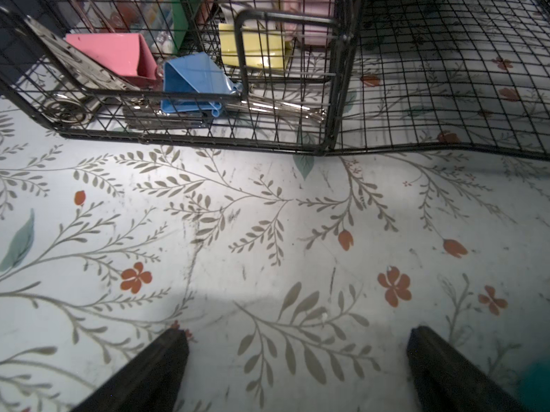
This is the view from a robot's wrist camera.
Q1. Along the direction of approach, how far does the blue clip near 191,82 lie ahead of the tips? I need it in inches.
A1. approx. 3.1 inches

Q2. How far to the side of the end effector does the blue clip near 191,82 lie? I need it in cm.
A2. 5.5 centimeters to the left

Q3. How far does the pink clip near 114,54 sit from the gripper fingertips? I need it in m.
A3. approx. 0.186 meters

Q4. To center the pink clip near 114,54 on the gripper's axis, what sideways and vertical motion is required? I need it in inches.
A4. 4.4 inches to the left / 4.0 inches up

